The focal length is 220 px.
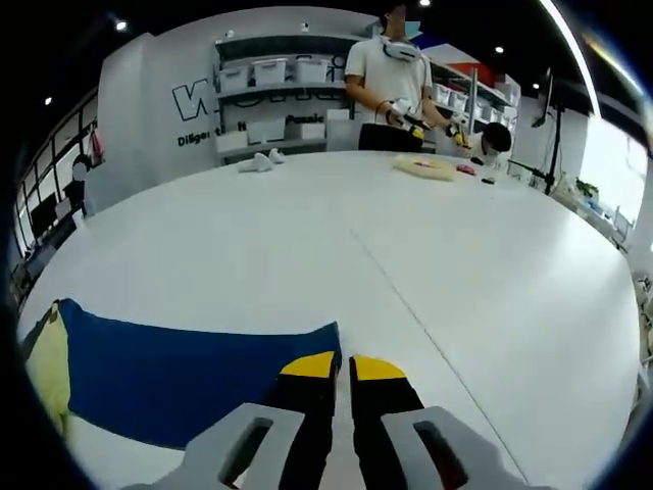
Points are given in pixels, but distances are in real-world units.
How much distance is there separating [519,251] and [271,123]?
2175 mm

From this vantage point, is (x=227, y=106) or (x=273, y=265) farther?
(x=227, y=106)

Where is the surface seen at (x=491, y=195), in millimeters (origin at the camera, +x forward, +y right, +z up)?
(474, 427, 170)

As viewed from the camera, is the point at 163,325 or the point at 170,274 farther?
the point at 170,274

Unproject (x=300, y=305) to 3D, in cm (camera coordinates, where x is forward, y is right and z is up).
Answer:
(17.8, -3.2, -4.2)

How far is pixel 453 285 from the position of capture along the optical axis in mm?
197

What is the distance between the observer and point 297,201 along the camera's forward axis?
1.208ft

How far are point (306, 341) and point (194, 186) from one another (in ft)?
2.03

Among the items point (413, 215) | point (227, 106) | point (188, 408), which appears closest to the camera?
point (188, 408)

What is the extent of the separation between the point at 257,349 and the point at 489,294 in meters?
0.22

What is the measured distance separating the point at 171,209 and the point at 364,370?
51.2 centimetres

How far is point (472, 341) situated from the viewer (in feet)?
0.47

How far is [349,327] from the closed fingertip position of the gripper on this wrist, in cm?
3.4

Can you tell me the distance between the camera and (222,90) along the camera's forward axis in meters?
1.24

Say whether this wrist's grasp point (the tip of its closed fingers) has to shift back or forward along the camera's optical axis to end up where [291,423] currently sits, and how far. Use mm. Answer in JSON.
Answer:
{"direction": "back", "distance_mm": 78}

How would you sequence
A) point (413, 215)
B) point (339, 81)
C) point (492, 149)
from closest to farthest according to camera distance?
point (413, 215) < point (492, 149) < point (339, 81)

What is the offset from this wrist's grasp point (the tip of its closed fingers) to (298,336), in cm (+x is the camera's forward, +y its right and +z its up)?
(2.6, -4.1, -0.5)

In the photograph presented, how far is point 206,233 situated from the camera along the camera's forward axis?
0.927 ft

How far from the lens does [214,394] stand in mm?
107

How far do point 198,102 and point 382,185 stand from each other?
247.1 centimetres

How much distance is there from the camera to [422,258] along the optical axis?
235mm

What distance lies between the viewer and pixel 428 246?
0.26 m

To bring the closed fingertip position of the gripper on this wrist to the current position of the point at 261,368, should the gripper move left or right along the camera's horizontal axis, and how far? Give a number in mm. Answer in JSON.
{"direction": "left", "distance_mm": 65}

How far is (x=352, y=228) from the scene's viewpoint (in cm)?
28.9

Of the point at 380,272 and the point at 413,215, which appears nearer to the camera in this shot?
the point at 380,272

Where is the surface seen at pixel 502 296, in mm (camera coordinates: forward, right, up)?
(180, 176, -43)

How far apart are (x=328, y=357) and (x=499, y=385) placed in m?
0.13
